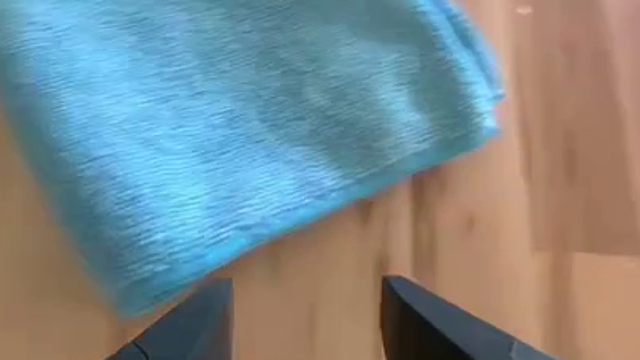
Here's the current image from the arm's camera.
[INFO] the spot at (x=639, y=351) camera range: 184 millimeters
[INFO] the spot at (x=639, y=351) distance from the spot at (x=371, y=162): 112 millimeters
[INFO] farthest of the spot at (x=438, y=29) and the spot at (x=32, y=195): The spot at (x=438, y=29)
